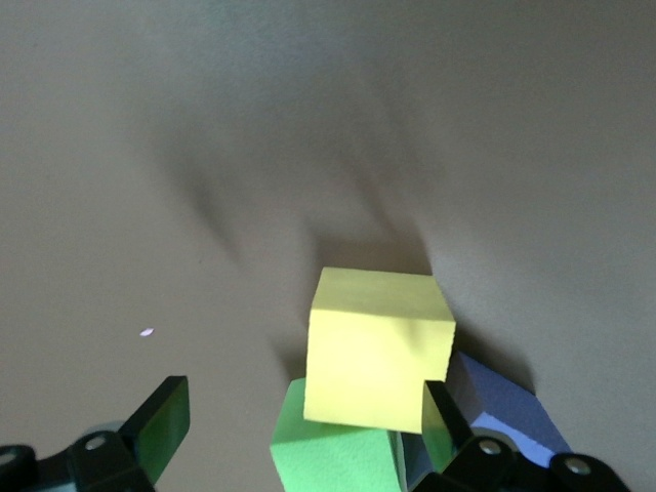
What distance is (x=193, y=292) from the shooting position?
0.245 metres

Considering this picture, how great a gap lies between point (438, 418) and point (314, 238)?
12.7 centimetres

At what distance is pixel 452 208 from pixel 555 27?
0.323 feet

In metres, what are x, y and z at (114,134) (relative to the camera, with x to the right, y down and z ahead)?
(-0.123, -0.066, 0.224)

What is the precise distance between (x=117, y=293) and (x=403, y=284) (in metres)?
0.178

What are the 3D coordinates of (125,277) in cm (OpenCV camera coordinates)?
(-12.8, 1.7, 24.6)

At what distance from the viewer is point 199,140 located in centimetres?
22.0

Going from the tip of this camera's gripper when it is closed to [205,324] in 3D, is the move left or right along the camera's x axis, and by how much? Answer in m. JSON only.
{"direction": "left", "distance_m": 0.069}

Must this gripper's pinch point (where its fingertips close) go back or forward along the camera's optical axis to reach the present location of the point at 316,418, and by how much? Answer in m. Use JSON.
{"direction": "forward", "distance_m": 0.029}

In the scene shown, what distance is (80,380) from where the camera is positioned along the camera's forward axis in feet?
0.886

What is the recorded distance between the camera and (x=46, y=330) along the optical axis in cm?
26.2

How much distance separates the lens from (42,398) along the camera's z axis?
0.909 feet

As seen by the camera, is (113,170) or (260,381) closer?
(113,170)

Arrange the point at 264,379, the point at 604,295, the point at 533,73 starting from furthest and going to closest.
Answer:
the point at 264,379 > the point at 604,295 > the point at 533,73

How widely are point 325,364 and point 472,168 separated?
127 millimetres

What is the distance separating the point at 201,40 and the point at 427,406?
205mm

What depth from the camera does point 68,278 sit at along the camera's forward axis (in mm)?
250

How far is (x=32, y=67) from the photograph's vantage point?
21.8cm

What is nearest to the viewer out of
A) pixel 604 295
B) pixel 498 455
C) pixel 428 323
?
pixel 498 455

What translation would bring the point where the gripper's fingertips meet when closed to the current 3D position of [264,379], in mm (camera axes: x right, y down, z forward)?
(-33, 22, 93)

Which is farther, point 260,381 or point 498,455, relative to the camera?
point 260,381

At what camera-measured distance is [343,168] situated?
0.712 feet

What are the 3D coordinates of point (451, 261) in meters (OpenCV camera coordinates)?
(0.068, 0.007, 0.225)

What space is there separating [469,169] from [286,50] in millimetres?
114

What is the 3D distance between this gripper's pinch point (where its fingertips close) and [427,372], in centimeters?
5.7

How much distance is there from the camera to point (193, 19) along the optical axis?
0.670 ft

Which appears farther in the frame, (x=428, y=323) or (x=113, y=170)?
(x=113, y=170)
